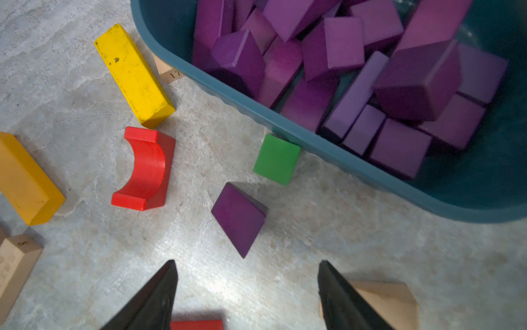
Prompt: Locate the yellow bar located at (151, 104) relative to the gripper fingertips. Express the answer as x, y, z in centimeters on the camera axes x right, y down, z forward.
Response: [-8.1, -9.5, 5.3]

